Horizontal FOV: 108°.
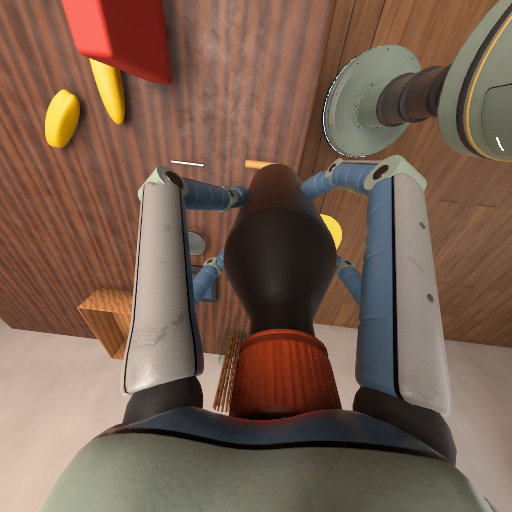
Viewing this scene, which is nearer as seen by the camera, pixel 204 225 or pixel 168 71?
pixel 168 71

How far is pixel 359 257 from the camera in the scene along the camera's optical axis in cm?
171.0

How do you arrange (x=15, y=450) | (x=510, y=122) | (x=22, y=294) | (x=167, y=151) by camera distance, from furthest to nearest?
(x=15, y=450) > (x=22, y=294) > (x=167, y=151) > (x=510, y=122)

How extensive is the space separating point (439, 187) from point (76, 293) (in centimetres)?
240.0

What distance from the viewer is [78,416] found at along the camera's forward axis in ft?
4.579

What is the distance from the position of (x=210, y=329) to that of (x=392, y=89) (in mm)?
1343

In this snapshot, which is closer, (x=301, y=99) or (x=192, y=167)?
(x=301, y=99)

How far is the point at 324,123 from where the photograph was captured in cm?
100.9

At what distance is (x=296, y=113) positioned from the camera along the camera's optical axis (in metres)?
0.490

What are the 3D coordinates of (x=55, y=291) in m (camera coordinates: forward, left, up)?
(0.980, 1.063, -0.188)

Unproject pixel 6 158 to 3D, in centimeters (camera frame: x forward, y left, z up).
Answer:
(61.2, 82.5, 32.2)

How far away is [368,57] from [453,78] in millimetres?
712

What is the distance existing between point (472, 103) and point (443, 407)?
55.8 centimetres

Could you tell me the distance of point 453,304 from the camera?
1.947 metres

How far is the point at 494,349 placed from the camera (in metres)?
2.231

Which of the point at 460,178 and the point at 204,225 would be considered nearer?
the point at 204,225

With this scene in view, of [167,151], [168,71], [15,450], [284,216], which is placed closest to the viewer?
[284,216]

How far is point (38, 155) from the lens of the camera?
59.9 centimetres

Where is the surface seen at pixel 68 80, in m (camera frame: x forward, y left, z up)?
(0.487, 0.494, 0.462)

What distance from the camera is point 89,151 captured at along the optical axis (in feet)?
1.904

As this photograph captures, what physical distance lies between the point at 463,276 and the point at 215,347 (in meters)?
2.317

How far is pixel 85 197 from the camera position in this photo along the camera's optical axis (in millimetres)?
668

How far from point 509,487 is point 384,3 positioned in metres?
3.121
